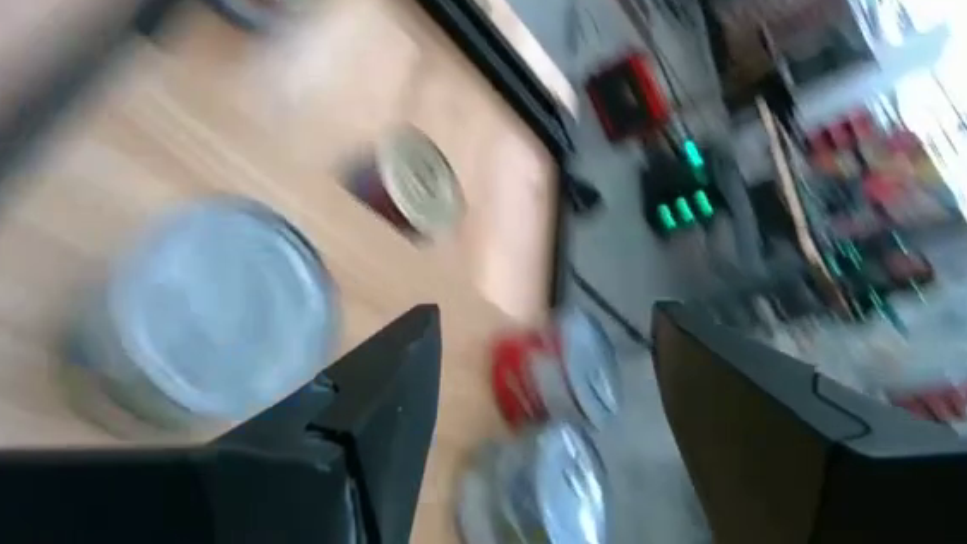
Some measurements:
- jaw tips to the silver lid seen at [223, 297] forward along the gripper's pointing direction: 3.4 inches
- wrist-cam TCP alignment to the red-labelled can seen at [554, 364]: 1.2 inches to the right and 6.4 inches down
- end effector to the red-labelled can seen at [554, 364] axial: 9.2 inches
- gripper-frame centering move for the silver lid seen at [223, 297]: 4.3 inches to the left and 1.4 inches down
